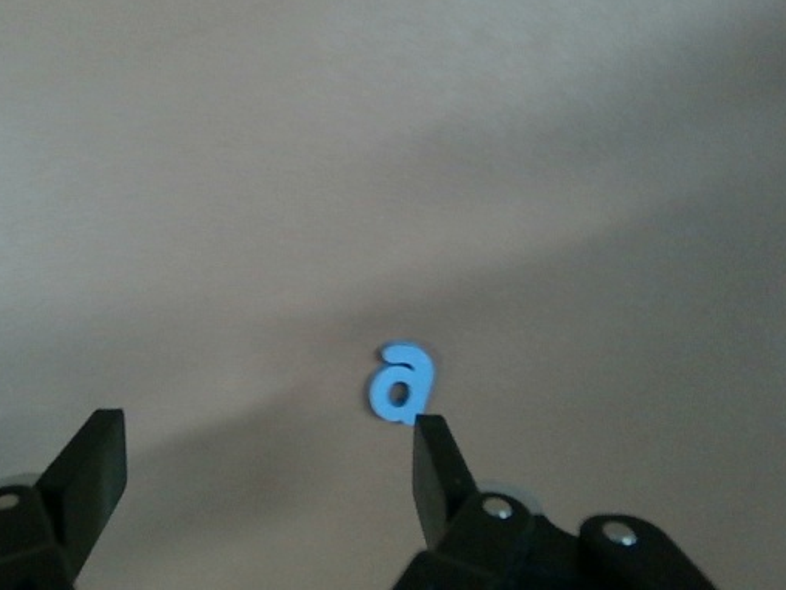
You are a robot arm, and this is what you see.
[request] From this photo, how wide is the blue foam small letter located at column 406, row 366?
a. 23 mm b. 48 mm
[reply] a
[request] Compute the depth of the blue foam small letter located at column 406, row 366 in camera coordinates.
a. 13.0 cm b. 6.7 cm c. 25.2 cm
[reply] c
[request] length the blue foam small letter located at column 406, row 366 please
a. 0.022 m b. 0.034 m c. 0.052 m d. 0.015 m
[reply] b
